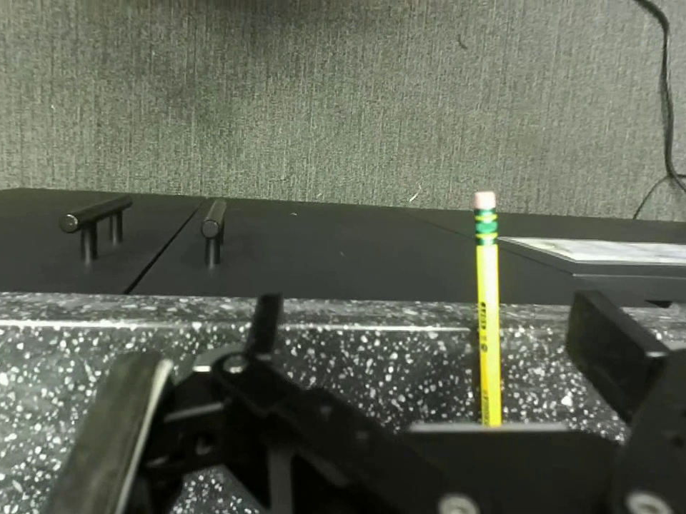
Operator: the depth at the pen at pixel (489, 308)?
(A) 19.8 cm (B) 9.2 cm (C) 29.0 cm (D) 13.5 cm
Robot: A
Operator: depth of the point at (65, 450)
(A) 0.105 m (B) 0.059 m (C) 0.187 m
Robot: C
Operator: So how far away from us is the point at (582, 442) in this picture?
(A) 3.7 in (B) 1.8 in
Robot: A
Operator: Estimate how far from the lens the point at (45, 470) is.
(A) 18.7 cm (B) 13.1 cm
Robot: A
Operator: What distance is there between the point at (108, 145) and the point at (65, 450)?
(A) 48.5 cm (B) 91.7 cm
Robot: B
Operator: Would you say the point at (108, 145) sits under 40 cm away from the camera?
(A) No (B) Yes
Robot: A
